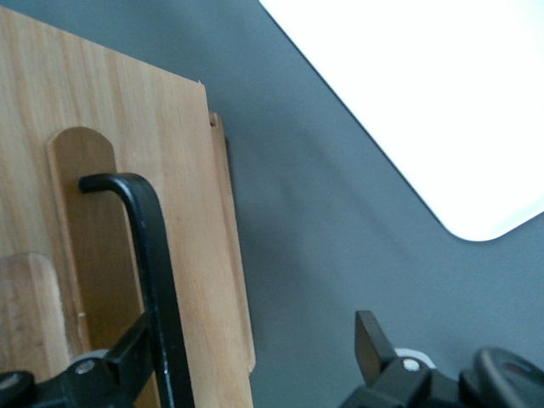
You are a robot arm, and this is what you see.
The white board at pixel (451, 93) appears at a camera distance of 317 millimeters.
